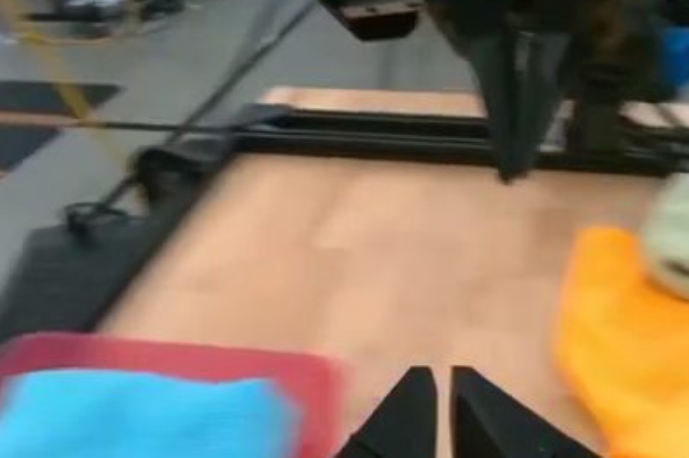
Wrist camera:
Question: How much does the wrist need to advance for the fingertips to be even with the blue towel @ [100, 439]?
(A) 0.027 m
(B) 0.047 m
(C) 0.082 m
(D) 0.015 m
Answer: (C) 0.082 m

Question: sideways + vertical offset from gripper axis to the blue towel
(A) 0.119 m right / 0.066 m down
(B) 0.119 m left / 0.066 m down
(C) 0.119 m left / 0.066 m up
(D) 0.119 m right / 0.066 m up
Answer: (B) 0.119 m left / 0.066 m down

